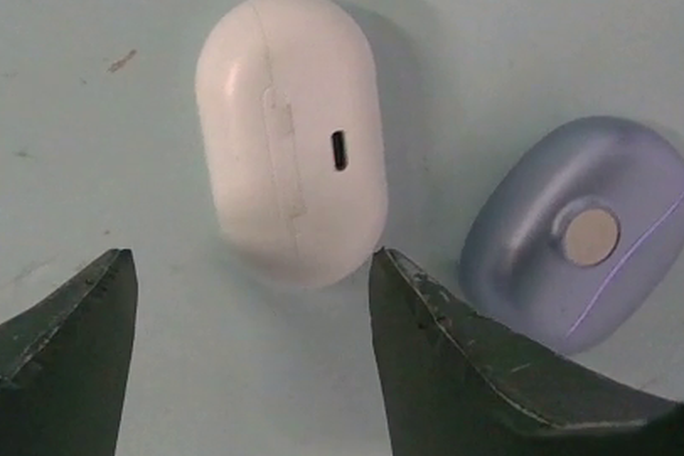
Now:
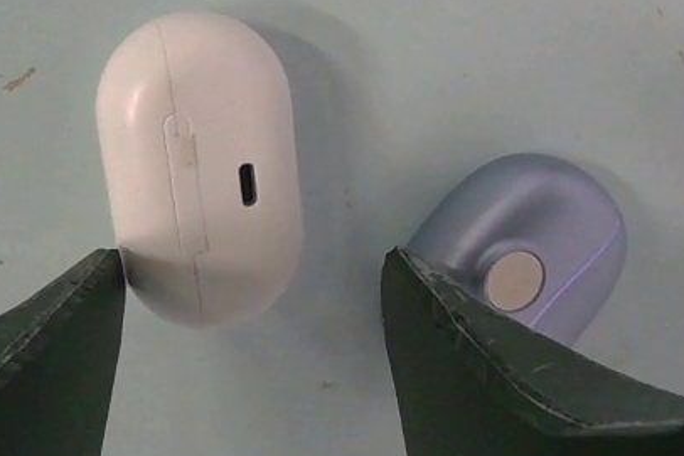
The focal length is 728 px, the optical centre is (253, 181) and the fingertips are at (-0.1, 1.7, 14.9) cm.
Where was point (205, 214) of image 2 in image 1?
[301, 179]
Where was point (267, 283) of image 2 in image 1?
[357, 243]
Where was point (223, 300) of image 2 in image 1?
[318, 260]
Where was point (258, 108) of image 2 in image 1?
[347, 79]
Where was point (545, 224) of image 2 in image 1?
[618, 182]
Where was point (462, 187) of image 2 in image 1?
[537, 149]
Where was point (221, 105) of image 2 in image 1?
[314, 77]
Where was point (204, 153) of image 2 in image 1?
[299, 123]
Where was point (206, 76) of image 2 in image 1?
[300, 50]
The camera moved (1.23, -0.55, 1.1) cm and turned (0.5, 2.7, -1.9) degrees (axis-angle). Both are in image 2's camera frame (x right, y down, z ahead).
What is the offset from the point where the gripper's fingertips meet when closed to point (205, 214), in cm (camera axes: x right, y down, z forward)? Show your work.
In image 1: (301, 179)
Lens distortion: small
Corrected for the turn = (301, 179) rotated by (-0.5, -2.7, 1.9) degrees = (267, 186)
Parallax in x = 267 - 205 = 62 px
Pixels from centre = 267 - 253 = 14 px
Depth = (focal length · move right - pixels from centre · move ahead) / parallax = (728 · 1.23 - 14 · 1.1) / 62 = (895.44 - 15.4) / 62 = 880.04 / 62 = 14.2 cm
Right of the camera = (x - centre x) · depth / focal length = (205 - 253) · 14.2 / 728 = -0.9 cm
Down from the camera = (y - centre y) · depth / focal length = (214 - 181) · 14.2 / 728 = 0.6 cm
Offset = (right, down, depth) - fingertips = (-0.9, 0.6, 14.2) - (-0.1, 1.7, 14.9) = (-0.8, -1.1, -0.7) cm
Between the fingers? maybe
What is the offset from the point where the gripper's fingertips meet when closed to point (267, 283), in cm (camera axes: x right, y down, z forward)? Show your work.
In image 1: (357, 243)
Lens distortion: small
Corrected for the turn = (357, 243) rotated by (-0.5, -2.7, 1.9) degrees = (320, 252)
Parallax in x = 320 - 267 = 53 px
Pixels from centre = 320 - 253 = 67 px
Depth = (focal length · move right - pixels from centre · move ahead) / parallax = (728 · 1.23 - 67 · 1.1) / 53 = (895.44 - 73.7) / 53 = 821.74 / 53 = 15.5 cm
Right of the camera = (x - centre x) · depth / focal length = (267 - 253) · 15.5 / 728 = 0.3 cm
Down from the camera = (y - centre y) · depth / focal length = (283 - 181) · 15.5 / 728 = 2.2 cm
Offset = (right, down, depth) - fingertips = (0.3, 2.2, 15.5) - (-0.1, 1.7, 14.9) = (0.4, 0.5, 0.6) cm
Between the fingers? yes
